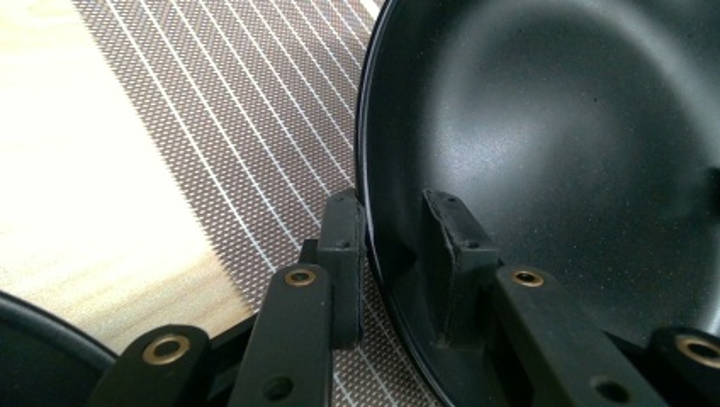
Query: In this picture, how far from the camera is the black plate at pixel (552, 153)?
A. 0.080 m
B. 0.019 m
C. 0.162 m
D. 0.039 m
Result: C
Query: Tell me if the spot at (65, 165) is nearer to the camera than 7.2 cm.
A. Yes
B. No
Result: B
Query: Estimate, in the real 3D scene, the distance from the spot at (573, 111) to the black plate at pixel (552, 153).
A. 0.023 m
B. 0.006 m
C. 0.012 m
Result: A
